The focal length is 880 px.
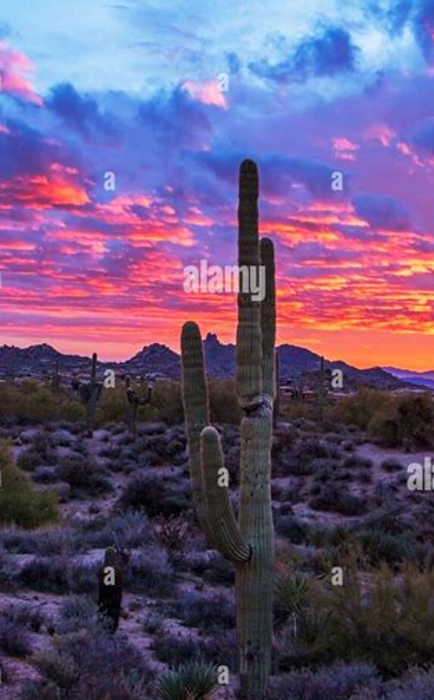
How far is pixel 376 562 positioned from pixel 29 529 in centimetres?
652

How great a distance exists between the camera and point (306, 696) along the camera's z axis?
27.7 ft

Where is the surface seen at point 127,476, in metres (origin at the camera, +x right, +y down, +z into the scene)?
(-2.65, 3.76, 26.30)

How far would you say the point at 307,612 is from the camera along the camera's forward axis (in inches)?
419

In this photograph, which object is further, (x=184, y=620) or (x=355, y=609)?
(x=184, y=620)

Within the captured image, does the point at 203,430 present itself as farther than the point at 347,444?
No

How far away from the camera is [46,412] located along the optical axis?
127ft

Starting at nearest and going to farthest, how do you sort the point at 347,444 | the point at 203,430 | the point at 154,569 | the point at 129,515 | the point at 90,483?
1. the point at 203,430
2. the point at 154,569
3. the point at 129,515
4. the point at 90,483
5. the point at 347,444

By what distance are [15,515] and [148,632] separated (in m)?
6.19

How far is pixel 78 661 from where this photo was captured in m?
9.04

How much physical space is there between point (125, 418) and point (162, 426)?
3.45 m

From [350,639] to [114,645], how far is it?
8.64ft

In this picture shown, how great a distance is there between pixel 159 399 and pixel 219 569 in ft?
91.3

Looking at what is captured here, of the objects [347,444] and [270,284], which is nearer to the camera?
[270,284]

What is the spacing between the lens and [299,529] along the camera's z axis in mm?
19087

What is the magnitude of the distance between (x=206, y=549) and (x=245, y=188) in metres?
8.60

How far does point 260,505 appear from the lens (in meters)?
9.06

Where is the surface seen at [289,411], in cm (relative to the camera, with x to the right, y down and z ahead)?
(368, 312, 4456)

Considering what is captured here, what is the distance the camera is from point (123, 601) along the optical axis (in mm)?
12697

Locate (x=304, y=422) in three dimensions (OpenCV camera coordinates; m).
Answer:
(3.96, 3.27, 39.69)

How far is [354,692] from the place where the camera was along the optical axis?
8.58 metres

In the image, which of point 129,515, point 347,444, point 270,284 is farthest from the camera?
point 347,444

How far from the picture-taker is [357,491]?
987 inches
